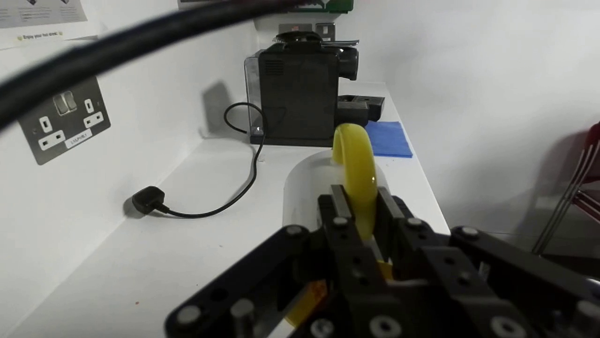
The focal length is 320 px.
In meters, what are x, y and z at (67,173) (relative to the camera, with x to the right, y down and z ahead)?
(-0.326, 0.007, 0.460)

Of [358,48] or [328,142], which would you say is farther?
[358,48]

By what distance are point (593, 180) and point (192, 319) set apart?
5.996 feet

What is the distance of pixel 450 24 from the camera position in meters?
1.265

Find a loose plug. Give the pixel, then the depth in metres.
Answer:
(148, 199), 0.570 metres

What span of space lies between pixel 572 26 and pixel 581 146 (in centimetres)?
52.6

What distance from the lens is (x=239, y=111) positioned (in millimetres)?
872

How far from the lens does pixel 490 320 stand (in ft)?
0.238

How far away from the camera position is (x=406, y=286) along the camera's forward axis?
95mm

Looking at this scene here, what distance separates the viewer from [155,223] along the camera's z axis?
0.571 metres

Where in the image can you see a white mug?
[302,197]

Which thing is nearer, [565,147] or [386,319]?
[386,319]

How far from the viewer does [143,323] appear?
0.396 metres

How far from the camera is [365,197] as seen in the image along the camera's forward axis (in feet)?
0.507

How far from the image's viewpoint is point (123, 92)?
22.38 inches

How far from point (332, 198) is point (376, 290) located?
0.237ft

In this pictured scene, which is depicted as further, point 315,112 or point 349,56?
point 315,112

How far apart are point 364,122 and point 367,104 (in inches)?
2.37

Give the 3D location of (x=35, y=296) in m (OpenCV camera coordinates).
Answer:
(-0.338, 0.166, 0.418)
